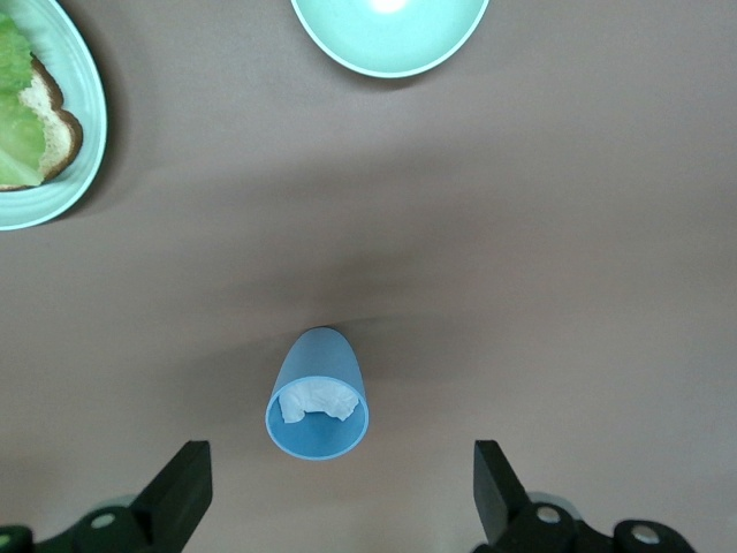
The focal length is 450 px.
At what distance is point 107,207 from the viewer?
1.208 feet

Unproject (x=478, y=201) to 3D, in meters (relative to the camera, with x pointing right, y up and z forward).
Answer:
(0.093, 0.070, 0.390)

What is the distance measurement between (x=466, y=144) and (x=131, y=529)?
1.140ft

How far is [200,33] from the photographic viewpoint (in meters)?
0.327

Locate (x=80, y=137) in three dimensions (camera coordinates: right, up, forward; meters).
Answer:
(-0.223, 0.110, 0.337)

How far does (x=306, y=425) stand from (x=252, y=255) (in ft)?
0.510

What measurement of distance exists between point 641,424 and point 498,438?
16.7cm

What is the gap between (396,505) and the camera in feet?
1.700

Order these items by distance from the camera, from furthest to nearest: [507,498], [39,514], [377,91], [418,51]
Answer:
[39,514] > [377,91] > [418,51] > [507,498]

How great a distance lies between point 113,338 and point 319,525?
0.315 m

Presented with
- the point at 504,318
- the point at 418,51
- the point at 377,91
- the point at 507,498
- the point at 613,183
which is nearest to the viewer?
the point at 507,498

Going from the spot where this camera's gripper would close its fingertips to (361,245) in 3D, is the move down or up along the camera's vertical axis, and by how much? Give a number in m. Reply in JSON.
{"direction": "up", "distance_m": 0.094}

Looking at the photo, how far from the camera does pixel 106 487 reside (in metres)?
0.477

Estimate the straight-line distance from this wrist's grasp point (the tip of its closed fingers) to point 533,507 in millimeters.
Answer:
75

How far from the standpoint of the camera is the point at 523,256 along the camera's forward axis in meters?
0.413

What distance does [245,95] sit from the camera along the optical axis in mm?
345

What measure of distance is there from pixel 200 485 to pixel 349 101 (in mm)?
298

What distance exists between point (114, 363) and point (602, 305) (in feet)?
1.566

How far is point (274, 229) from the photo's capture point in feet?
1.268

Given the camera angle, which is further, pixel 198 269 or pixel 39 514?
pixel 39 514

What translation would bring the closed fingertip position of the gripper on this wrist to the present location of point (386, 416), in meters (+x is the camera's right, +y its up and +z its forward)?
(0.025, -0.080, 0.305)

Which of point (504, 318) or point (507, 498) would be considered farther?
point (504, 318)

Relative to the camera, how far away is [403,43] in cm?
32.3

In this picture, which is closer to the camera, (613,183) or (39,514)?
(613,183)

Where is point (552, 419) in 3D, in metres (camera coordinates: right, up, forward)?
(0.198, -0.152, 0.488)

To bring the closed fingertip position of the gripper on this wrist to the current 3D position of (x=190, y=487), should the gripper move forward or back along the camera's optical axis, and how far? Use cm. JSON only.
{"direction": "back", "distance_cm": 3.1}

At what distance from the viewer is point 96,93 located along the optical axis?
32.5cm
